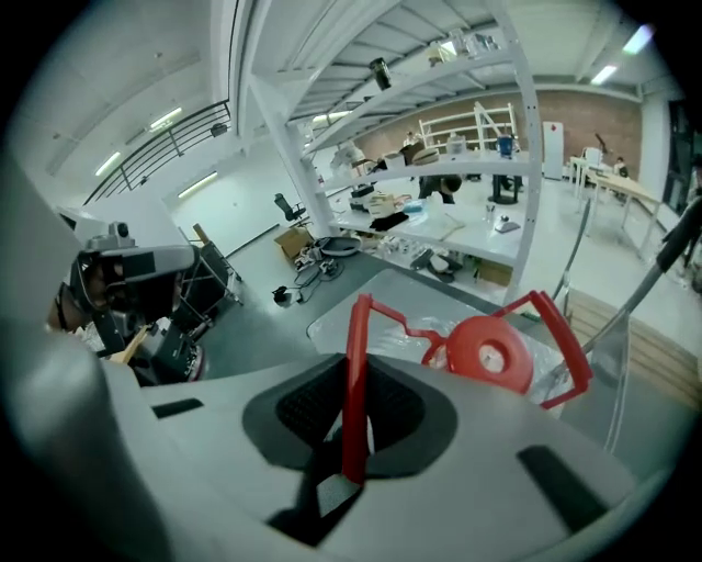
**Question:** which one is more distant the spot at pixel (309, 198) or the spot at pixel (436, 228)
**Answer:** The spot at pixel (309, 198)

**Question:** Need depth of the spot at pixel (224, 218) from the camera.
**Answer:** 4.19 m

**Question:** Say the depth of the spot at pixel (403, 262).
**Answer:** 1.54 m

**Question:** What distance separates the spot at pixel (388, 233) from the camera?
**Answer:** 1.23 m

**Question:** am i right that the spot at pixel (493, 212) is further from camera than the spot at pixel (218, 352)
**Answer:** Nope

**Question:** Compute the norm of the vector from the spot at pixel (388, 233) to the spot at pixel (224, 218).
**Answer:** 5.38 m

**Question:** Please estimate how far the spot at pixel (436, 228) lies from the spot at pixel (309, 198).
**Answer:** 1.49 m

